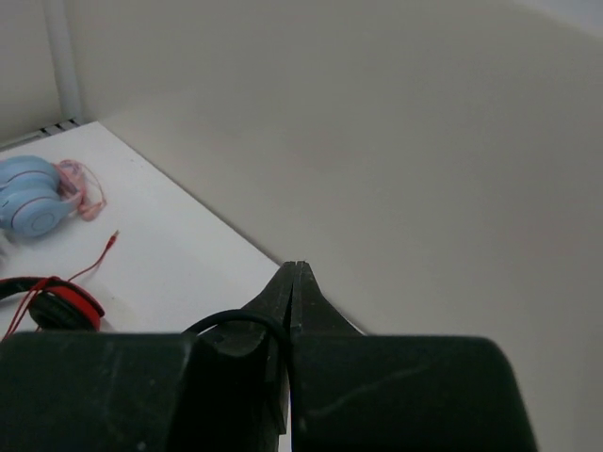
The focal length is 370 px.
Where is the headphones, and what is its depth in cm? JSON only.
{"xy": [32, 207], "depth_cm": 52.2}
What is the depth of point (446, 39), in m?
0.356
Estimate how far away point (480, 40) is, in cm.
34.1
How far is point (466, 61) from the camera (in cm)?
35.6
